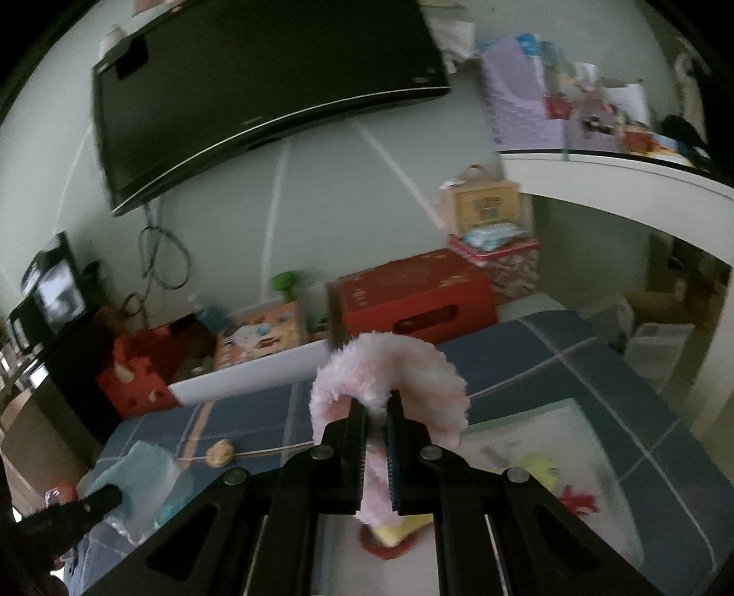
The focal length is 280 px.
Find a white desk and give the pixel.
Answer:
(620, 179)

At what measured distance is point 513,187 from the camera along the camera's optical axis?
62.6 centimetres

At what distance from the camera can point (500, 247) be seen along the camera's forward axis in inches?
24.27

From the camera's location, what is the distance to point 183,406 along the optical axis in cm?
54.8

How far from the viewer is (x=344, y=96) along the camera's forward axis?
1.449 ft

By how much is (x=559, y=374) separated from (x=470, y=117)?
28.25 inches

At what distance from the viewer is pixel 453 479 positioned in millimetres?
65

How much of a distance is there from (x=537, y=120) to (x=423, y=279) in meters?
0.486

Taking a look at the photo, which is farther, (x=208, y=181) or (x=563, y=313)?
(x=208, y=181)

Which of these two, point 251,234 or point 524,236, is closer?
point 524,236

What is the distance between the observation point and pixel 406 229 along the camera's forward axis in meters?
0.757

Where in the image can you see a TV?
(257,87)

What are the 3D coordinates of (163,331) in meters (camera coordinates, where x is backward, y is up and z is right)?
(-0.576, -0.018, -0.526)

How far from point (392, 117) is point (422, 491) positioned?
0.796 m

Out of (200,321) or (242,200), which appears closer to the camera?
(242,200)

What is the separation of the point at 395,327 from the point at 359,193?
37.9 cm

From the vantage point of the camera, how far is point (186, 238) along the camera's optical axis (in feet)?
2.167

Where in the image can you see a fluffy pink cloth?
(390, 372)

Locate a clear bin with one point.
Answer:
(592,466)

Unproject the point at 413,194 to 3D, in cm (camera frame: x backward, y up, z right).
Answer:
(-71.3, 35.5, 11.6)

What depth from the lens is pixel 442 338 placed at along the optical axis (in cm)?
59.0
